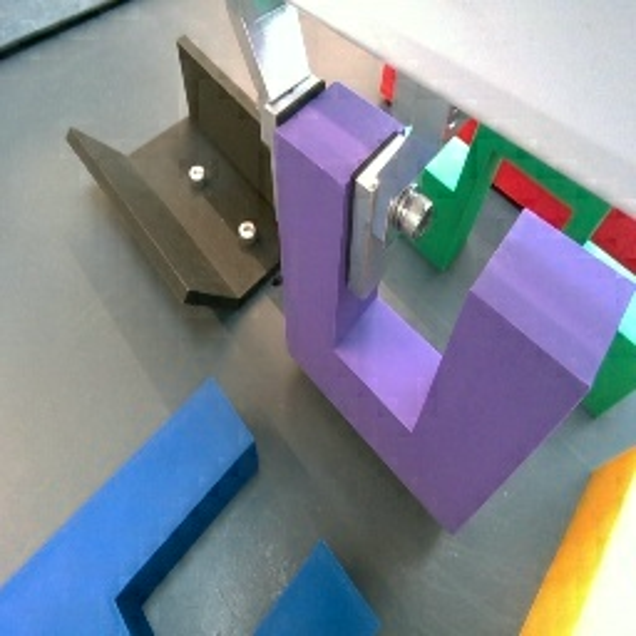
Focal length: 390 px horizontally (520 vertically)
Query: distance from the spot at pixel (517, 560) to the spot at pixel (180, 214) in mm? Format: JSON
Result: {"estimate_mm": 229}
Query: From where the camera sits, does the spot at pixel (180, 214) lie nearer than the spot at pixel (428, 542)? Format: JSON
Result: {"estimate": false}
Query: Can you tell how far the spot at pixel (517, 560) is from the camera in mm? Format: JSON
Result: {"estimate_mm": 175}
Query: How far would I have to move to get from the spot at pixel (334, 604) to the spot at pixel (351, 291) in a straight line in mm? Format: JSON
Result: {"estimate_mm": 86}
Query: depth from camera for the spot at pixel (351, 291)
Report lengths in mm. Format: JSON
Result: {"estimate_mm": 153}
Query: Along the viewing direction, how far away is the spot at pixel (334, 604) in mm? Format: JSON
Result: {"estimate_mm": 137}
Query: Find the distance between the spot at pixel (309, 257) and the spot at pixel (428, 542). Report lengths in mm. Format: JSON
Result: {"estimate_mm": 113}
Query: Tell me which of the spot at pixel (309, 257) and the spot at pixel (488, 36) sits nearer to the lens. Format: JSON
Result: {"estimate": "spot at pixel (488, 36)"}
